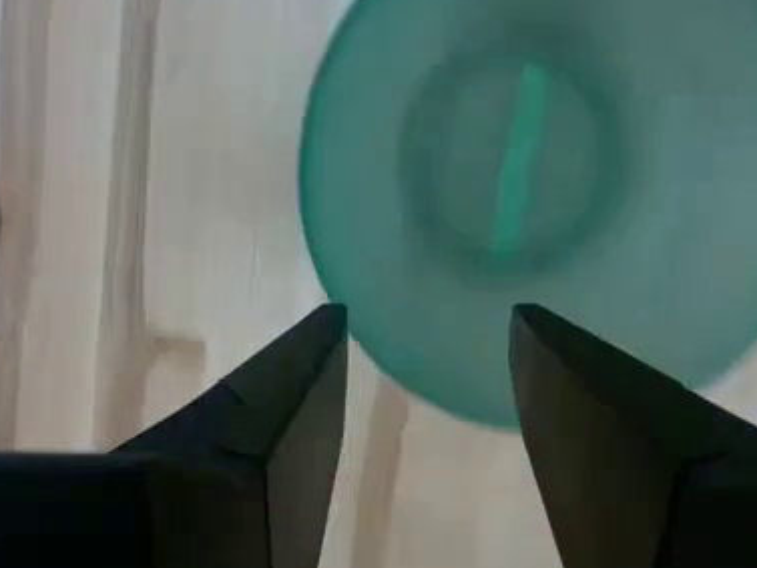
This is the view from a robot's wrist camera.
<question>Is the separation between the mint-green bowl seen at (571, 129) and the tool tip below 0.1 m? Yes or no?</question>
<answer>no</answer>
